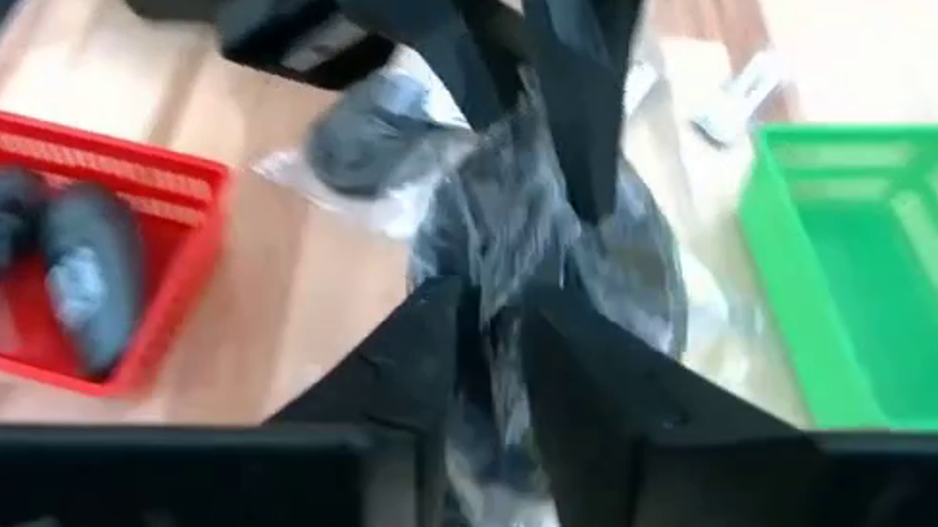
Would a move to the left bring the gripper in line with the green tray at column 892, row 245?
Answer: No
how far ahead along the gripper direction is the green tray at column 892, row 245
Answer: 8.6 inches
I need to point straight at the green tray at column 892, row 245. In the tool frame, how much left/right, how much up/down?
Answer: Right 9.7 inches; down 3.6 inches
